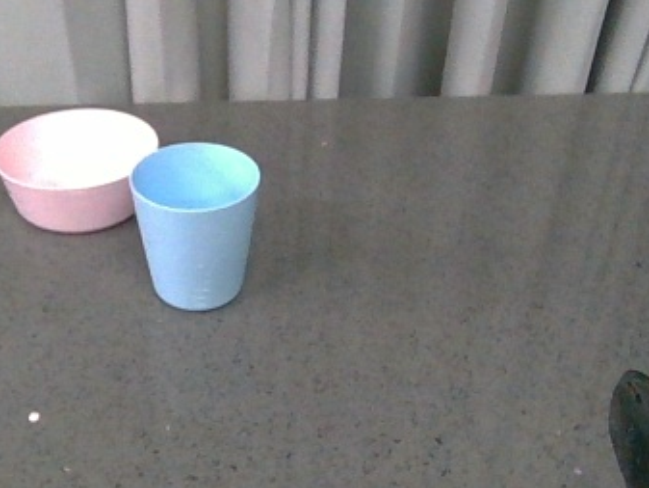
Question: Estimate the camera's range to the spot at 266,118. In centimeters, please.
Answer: It's roughly 69.5 cm from the lens.

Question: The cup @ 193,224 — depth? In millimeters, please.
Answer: About 419 mm from the camera.

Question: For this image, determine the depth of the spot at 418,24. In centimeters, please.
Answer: Approximately 74.2 cm.

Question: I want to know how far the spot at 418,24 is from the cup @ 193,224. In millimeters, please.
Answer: Straight line: 412 mm.

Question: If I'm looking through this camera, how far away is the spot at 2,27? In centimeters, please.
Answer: Roughly 65.8 cm.

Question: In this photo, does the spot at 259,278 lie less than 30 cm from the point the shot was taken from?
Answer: no

